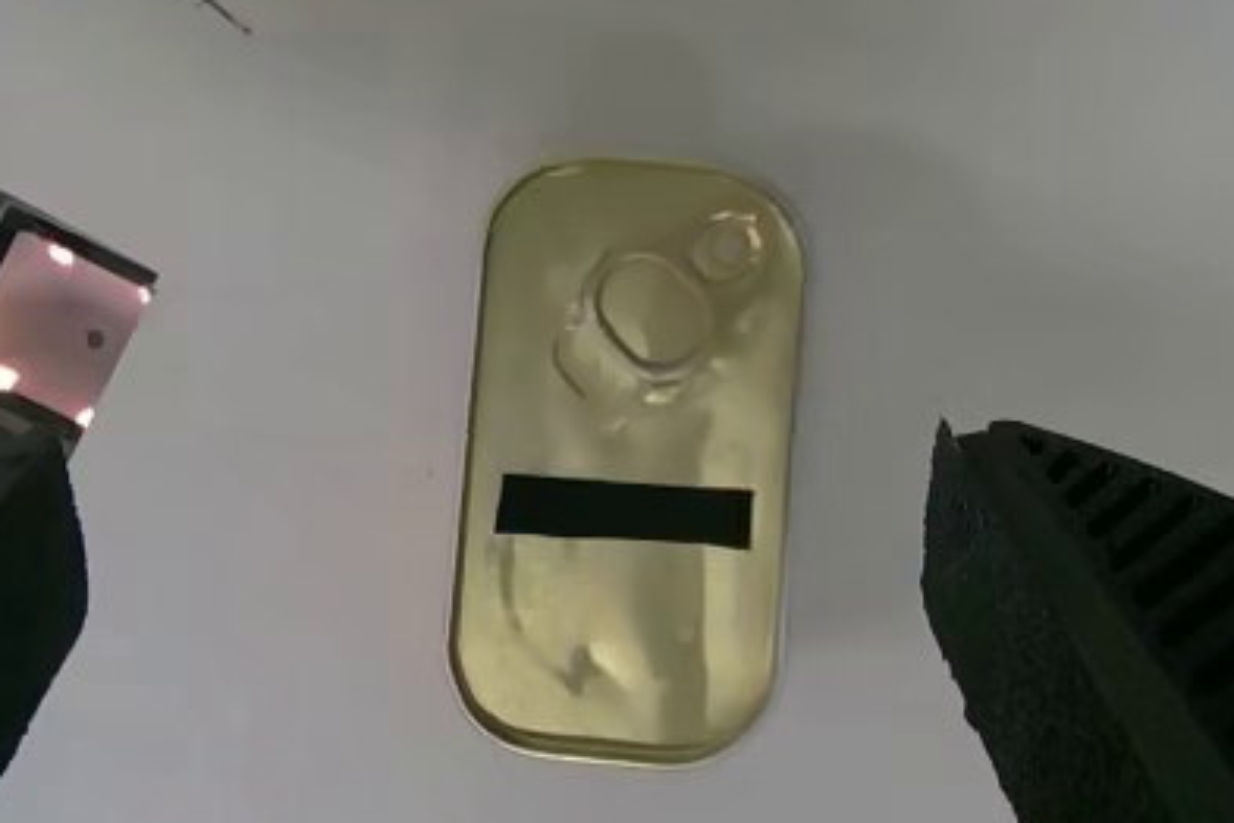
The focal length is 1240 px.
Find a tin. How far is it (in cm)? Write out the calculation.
Pixel: (629, 623)
Opposite edges: (605, 762), (651, 164)
Apparent size = sqrt((651 - 605)**2 + (762 - 164)**2) = 600 px
Actual size ~ 12.7 cm
Depth = focal length * actual size / apparent size = 1240 * 12.7 / 600 = 26.2 cm
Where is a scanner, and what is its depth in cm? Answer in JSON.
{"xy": [45, 321], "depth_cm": 26.6}
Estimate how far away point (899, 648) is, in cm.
26.5
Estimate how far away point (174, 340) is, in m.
0.266
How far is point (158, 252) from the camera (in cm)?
26.7
